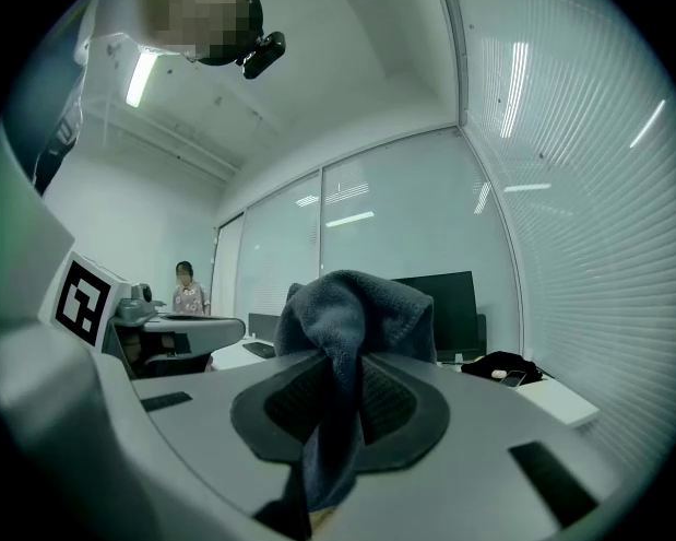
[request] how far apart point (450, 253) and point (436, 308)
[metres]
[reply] Roughly 0.382 metres.
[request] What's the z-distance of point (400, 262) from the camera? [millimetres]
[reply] Looks like 991 millimetres.
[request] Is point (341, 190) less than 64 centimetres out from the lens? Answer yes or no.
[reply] No.
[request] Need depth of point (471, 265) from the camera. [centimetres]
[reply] Somewhere near 77.7 centimetres.
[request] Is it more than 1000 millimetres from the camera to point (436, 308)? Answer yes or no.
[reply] No.
